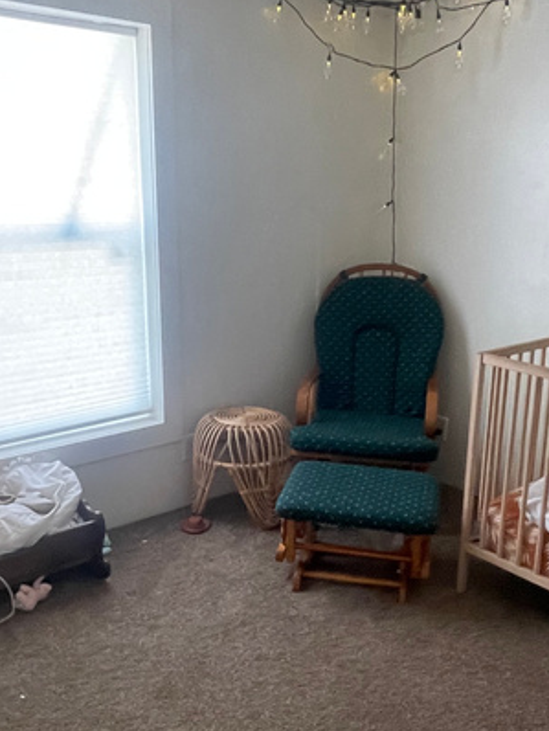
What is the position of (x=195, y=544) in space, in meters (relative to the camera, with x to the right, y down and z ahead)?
(-0.32, 0.75, 2.98)

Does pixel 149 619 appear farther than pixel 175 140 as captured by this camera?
No

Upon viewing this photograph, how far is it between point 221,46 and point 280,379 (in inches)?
57.3

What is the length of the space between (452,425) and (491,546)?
113 centimetres

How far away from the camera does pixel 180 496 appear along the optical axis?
333 cm

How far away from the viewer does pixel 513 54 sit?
9.92 ft

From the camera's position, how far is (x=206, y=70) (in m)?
3.09

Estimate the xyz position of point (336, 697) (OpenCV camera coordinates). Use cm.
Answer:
(18, 95, 201)

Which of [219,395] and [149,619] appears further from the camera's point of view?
[219,395]

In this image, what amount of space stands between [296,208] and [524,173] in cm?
103

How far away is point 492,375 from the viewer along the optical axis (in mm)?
2405

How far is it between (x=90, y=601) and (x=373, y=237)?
2.19 meters

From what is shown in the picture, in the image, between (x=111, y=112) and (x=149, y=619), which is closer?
(x=149, y=619)

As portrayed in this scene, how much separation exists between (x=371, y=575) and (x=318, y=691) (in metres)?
0.70

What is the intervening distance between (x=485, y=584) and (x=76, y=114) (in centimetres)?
235

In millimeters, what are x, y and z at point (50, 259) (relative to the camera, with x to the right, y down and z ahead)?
(-853, -396, 2919)

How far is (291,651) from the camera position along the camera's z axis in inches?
88.1

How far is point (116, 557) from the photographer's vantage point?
2.89 meters

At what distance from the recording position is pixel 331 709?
1955 millimetres

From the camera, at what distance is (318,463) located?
2808mm

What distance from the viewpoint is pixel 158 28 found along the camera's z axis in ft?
9.65
